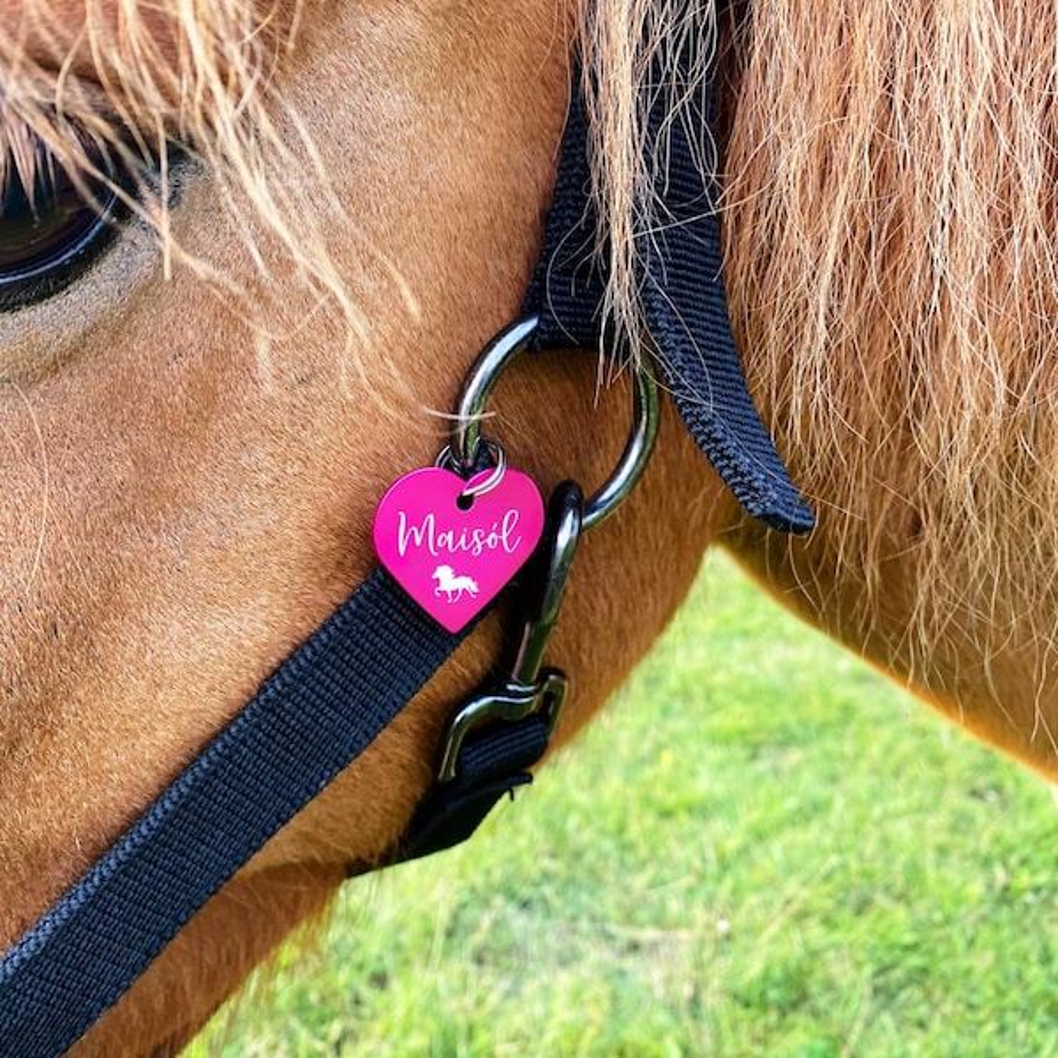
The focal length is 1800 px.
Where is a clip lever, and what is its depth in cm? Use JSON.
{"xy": [533, 640], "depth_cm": 35.3}
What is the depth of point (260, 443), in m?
0.320
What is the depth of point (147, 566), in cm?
32.0
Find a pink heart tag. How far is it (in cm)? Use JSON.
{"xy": [457, 538], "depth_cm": 33.8}
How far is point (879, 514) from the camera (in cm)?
36.1
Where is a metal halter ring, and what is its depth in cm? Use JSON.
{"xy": [480, 401], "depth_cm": 32.8}
